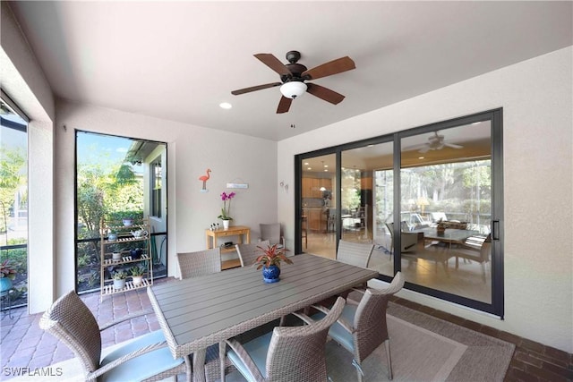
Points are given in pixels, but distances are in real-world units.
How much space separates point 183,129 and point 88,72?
1.77 m

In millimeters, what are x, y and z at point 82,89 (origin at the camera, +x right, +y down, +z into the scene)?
(-2550, -1278, 2879)

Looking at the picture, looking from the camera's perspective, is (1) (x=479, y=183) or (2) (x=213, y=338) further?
(1) (x=479, y=183)

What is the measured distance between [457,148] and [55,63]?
15.3 ft

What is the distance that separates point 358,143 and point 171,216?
11.6 ft

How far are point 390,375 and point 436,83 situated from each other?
122 inches

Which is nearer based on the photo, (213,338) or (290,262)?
(213,338)

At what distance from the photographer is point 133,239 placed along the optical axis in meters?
3.57

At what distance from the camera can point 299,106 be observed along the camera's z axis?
11.4ft

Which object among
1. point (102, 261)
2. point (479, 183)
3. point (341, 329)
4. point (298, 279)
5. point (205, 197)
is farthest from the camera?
point (205, 197)

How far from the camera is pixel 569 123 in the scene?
6.95 feet

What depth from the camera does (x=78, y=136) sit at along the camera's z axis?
338cm

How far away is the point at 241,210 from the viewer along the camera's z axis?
500 cm

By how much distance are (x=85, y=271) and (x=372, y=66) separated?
15.6 feet

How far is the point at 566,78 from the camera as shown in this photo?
213 cm

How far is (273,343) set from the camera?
1.10 meters

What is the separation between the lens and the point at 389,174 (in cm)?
364

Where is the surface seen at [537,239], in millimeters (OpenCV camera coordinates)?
(2491, 480, 2281)

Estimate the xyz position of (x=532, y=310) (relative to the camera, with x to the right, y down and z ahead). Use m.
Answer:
(2.46, 1.20, 2.30)

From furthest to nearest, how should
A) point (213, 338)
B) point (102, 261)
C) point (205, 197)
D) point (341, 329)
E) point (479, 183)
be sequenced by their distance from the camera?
point (205, 197)
point (102, 261)
point (479, 183)
point (341, 329)
point (213, 338)

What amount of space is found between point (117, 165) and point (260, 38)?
3.16 m

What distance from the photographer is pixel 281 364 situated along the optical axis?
3.86 ft

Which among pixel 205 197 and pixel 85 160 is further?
pixel 205 197
